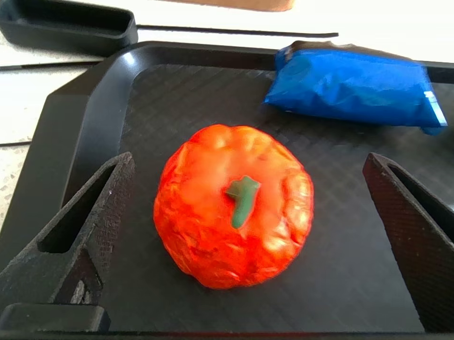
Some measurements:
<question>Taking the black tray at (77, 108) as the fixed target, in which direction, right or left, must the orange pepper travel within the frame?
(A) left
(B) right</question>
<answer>(A)</answer>
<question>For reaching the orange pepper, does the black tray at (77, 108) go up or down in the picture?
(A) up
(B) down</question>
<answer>(B)</answer>
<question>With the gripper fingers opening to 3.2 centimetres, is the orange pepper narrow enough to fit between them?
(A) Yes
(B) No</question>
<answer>(B)</answer>
